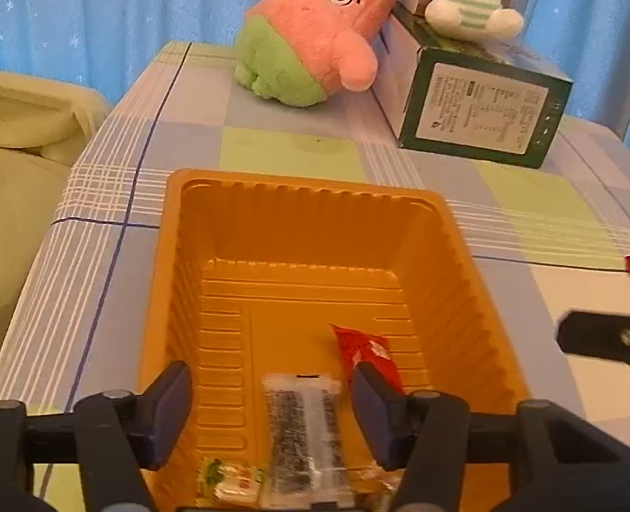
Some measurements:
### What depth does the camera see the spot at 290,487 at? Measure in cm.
24.9 cm

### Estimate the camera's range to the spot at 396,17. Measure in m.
0.587 m

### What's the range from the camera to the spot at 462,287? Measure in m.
0.339 m

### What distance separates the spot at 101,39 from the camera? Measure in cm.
99.7 cm

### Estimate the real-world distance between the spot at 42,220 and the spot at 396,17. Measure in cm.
71.5 cm

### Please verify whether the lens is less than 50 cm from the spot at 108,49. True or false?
false

